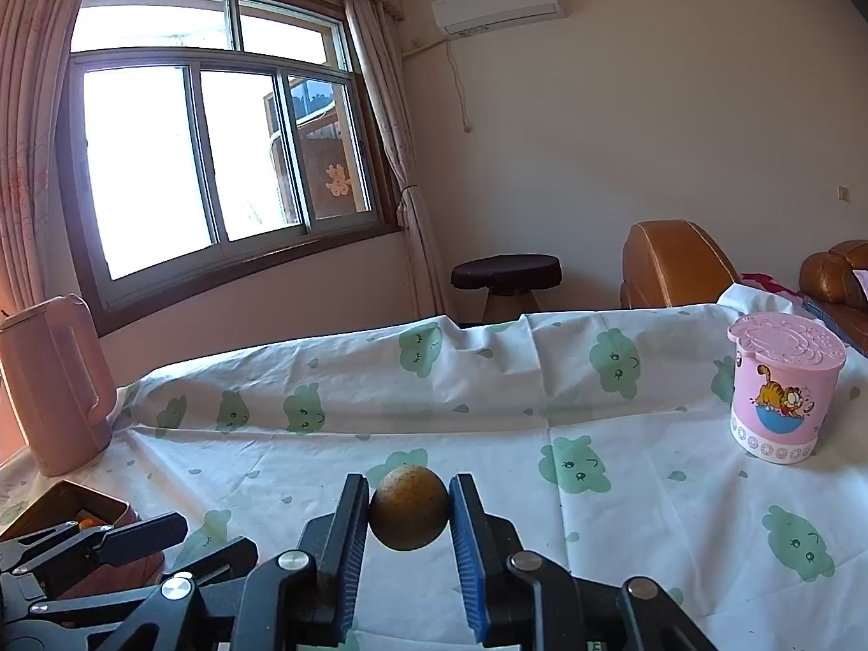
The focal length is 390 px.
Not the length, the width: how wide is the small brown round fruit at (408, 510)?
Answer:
2.3 cm, roughly.
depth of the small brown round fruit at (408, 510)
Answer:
10.9 cm, roughly.
